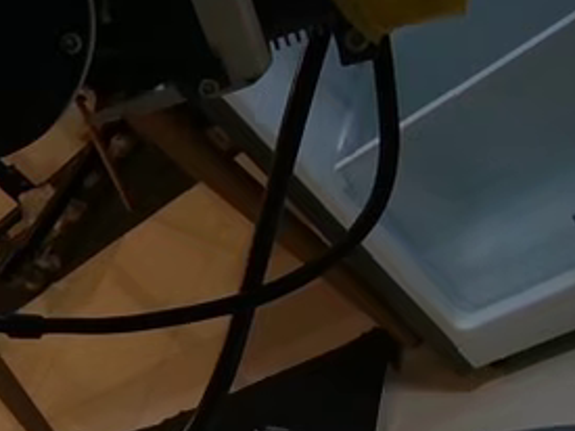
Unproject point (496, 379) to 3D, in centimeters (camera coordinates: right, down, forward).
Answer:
(22.1, 17.7, 91.3)

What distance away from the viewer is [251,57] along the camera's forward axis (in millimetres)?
195

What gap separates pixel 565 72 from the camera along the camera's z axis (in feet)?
2.454

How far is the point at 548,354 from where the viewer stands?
892 millimetres

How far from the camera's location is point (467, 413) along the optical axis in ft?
2.975

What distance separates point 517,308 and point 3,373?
0.741m

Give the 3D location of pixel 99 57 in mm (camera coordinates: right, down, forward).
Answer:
(-43, -36, 194)

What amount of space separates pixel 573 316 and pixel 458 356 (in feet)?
0.405

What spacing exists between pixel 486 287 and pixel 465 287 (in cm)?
2.1

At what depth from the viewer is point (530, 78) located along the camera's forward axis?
75.7 cm

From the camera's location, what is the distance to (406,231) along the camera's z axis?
34.21 inches

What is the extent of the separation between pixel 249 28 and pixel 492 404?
772mm

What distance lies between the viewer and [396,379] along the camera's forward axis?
3.348 ft

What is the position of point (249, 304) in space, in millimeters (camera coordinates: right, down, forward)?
(-13, 30, 282)

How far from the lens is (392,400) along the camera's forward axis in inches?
39.27

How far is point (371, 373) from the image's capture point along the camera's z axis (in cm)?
106.5
